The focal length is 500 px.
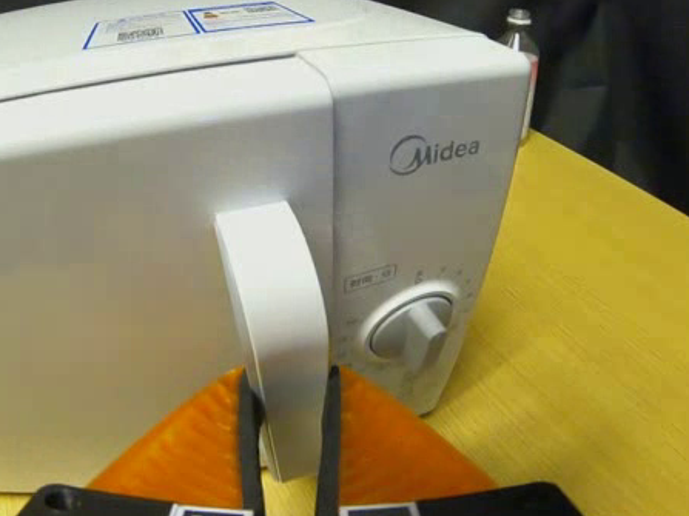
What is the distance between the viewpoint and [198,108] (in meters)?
0.109

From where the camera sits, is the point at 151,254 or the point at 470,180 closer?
the point at 151,254

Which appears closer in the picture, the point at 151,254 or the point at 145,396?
the point at 151,254

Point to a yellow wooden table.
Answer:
(662, 322)

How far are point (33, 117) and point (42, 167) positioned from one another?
0.014 m

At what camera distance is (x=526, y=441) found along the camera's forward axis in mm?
288

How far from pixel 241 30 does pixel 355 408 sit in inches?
5.69

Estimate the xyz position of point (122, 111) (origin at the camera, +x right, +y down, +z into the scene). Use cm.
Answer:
(-5.3, -3.8, 10.4)

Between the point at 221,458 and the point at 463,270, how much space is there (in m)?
0.128

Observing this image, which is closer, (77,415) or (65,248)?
(65,248)

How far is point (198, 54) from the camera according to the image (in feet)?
0.420

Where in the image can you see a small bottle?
[523,45]

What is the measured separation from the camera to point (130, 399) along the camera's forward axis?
0.175 metres

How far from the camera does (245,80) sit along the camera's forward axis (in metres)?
0.117

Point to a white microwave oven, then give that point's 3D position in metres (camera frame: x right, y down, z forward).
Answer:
(45, 214), at (-0.076, -0.009, 0.109)

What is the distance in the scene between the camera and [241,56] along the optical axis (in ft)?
0.418

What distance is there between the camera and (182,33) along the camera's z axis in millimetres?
150

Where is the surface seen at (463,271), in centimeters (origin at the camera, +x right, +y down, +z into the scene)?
(4.8, 0.8, 19.7)

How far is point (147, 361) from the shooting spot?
6.37 inches
